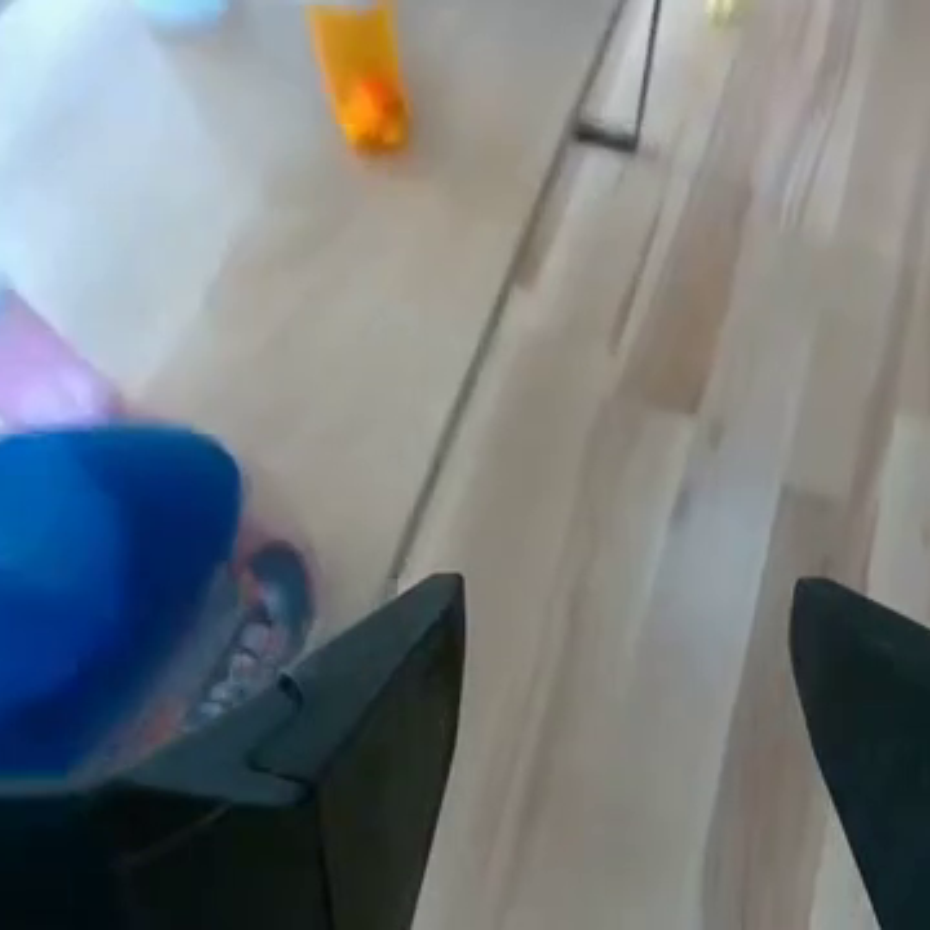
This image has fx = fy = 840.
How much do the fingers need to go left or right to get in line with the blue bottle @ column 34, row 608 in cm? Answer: Left 8.2 centimetres.
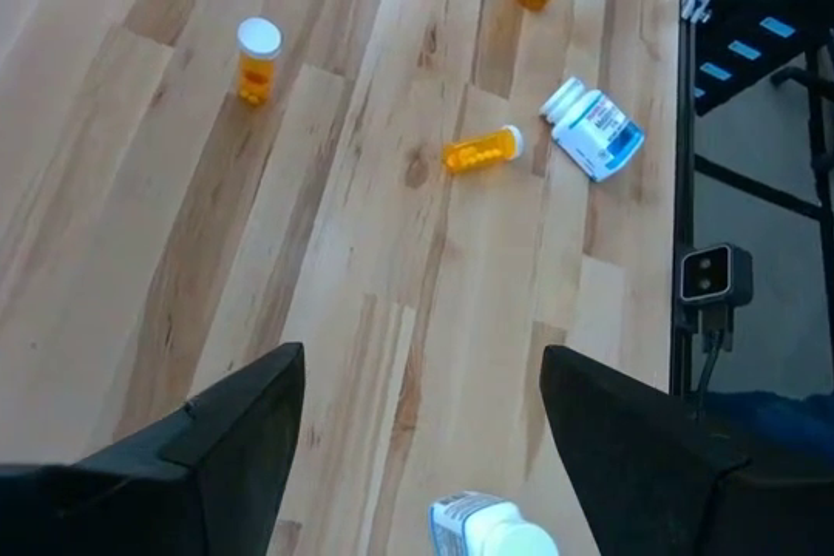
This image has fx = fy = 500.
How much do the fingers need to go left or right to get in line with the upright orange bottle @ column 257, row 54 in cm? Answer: Left 9.4 centimetres.
